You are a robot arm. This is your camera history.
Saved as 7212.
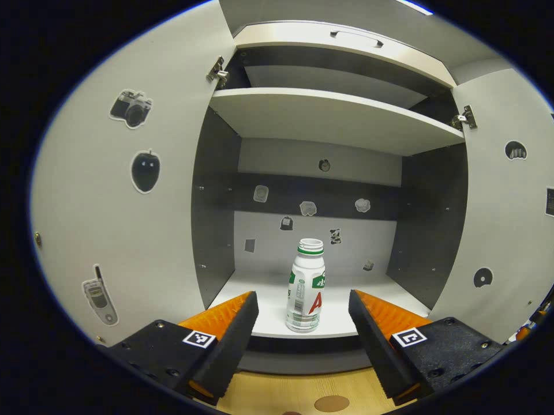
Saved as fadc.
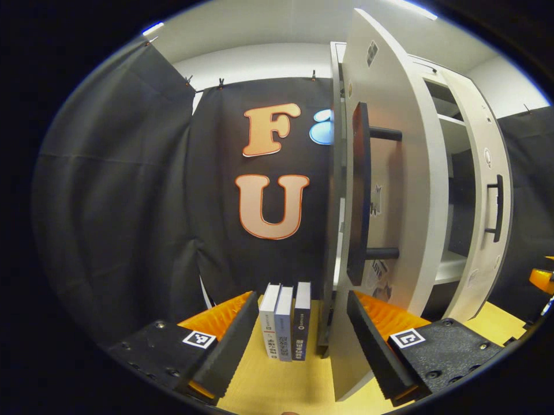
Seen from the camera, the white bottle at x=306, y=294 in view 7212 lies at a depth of 0.243 m.
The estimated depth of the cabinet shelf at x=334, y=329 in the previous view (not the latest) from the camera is 0.263 m.
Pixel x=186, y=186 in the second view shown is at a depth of 0.776 m.
